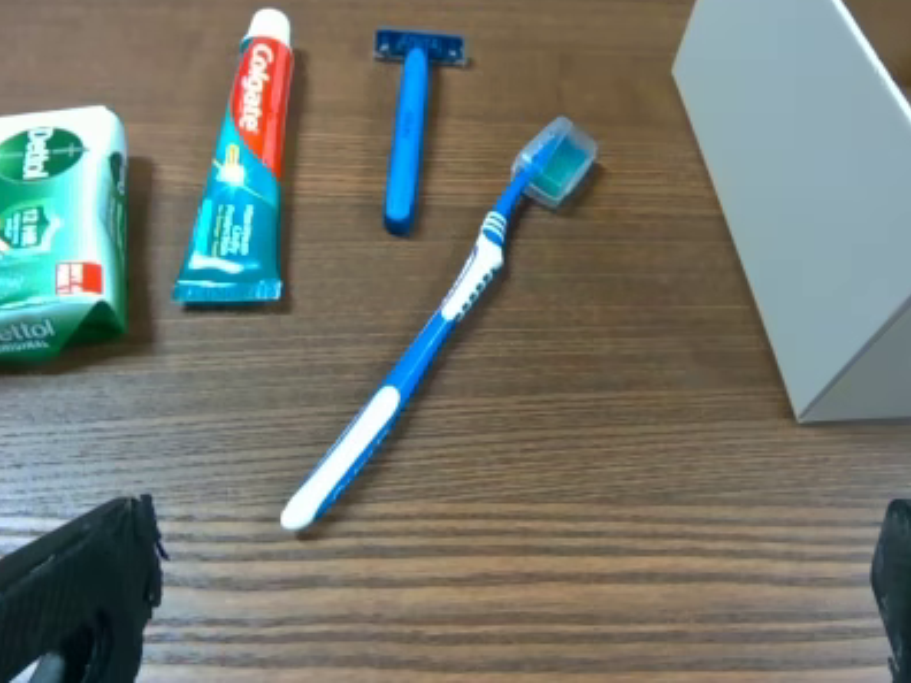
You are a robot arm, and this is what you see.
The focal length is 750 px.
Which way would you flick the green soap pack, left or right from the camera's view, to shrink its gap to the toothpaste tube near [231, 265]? right
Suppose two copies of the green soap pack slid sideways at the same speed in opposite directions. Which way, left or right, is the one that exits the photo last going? right
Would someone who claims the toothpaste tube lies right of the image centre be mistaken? yes
